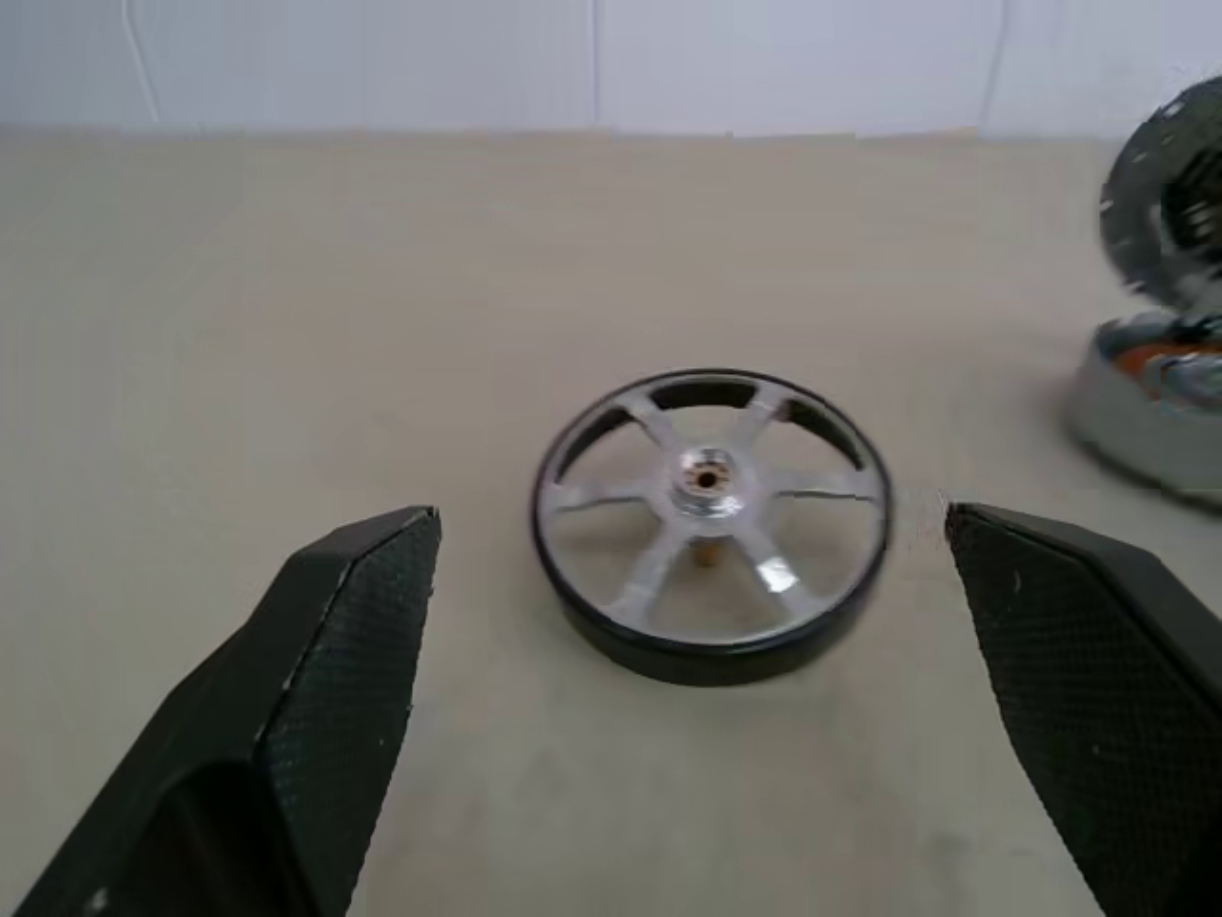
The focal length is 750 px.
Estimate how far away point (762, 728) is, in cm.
15.9
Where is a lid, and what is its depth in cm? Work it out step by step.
Position in the image: (1159, 205)
Opposite edges: (1160, 109), (1160, 302)
Size in the image = 302 − 109 = 193 px
True size ≈ 5.6 cm
Distance from the camera = focal length × true size / size in the image = 750 × 5.6 / 193 = 21.8 cm
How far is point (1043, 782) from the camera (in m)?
0.080
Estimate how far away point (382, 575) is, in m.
0.081
